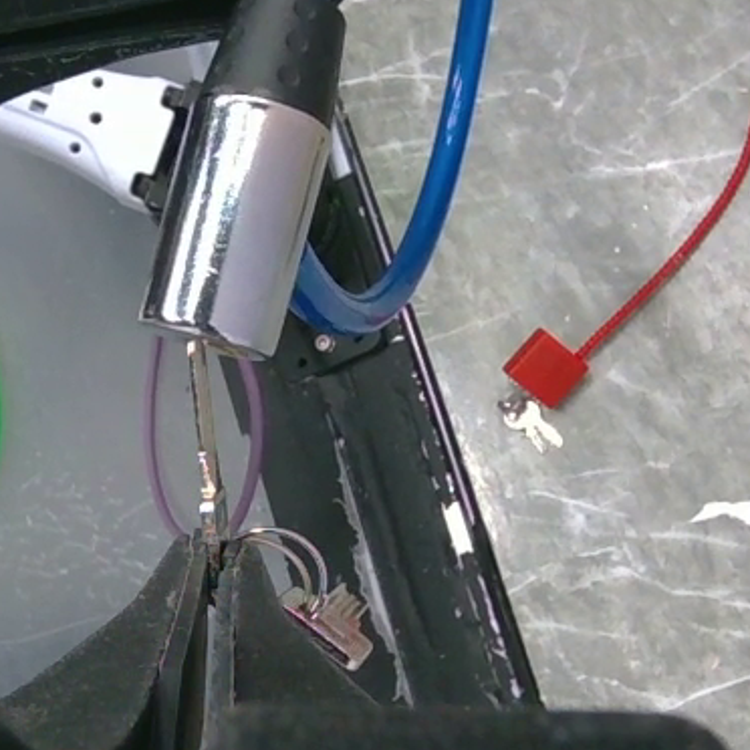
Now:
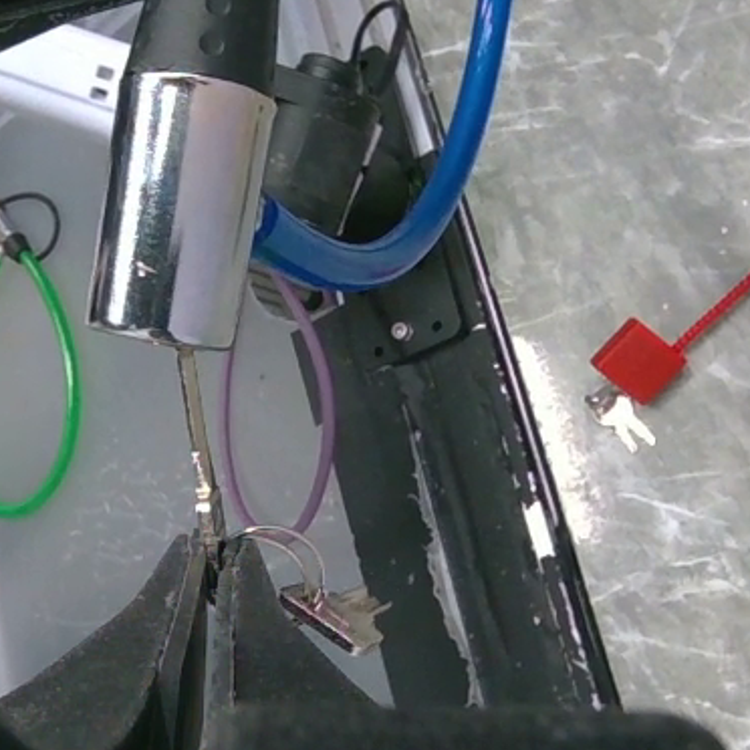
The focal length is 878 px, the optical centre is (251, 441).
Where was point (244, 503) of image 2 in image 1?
[172, 512]
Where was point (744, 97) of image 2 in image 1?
[631, 131]
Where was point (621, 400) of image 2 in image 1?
[531, 404]
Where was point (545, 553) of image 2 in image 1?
[464, 549]
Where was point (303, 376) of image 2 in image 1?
[228, 387]
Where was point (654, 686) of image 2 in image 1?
[567, 669]
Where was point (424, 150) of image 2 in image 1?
[343, 172]
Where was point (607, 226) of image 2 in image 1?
[513, 246]
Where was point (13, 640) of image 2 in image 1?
out of view
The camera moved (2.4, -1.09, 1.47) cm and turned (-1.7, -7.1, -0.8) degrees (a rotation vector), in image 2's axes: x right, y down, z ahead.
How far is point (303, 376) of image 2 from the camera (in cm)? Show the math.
Same point in image 1: (228, 387)
Lens distortion: small
Without the rotation = (228, 387) rotated by (1.7, 7.1, 0.8) degrees = (338, 361)
Shift in x = 338 - 303 = 35 px
Pixels from centre = 338 - 251 = 87 px
Depth = (focal length × move right - pixels from centre × move ahead) / shift = (878 × 2.4 - 87 × 1.47) / 35 = (2107.2 - 127.89) / 35 = 1979.31 / 35 = 56.6 cm
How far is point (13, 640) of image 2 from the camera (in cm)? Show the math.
Same point in image 1: out of view, so can't triangulate
Depth ≈ 73.8 cm
